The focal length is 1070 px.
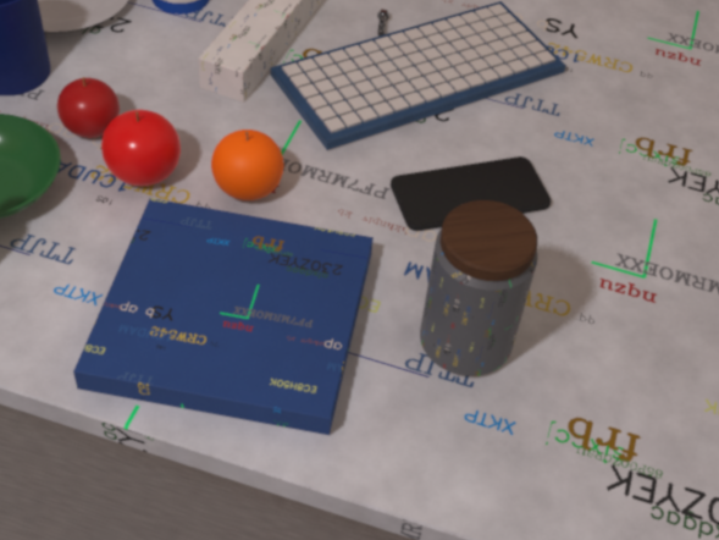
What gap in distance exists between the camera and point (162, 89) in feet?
3.71

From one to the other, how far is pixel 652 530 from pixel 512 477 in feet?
0.38

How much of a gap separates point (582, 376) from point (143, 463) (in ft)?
3.44

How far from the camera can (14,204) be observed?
3.300 feet

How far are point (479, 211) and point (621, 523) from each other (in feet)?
0.88

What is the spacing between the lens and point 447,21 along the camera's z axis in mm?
1218

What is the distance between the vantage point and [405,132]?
111.2 centimetres

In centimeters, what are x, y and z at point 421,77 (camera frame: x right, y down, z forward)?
(6.7, -20.6, 114.6)

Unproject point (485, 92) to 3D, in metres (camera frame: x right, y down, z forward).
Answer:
(0.135, -0.191, 1.146)

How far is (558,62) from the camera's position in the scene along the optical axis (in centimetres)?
118.3

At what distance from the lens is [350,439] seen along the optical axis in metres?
0.87

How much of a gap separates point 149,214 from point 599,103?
508 mm

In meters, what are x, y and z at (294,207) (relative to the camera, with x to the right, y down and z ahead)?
(-0.062, -0.060, 1.033)

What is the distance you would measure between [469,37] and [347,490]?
1.898 ft

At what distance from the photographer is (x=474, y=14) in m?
1.23

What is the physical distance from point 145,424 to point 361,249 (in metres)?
0.25

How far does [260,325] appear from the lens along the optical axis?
0.91 metres

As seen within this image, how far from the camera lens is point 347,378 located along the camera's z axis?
0.91 m
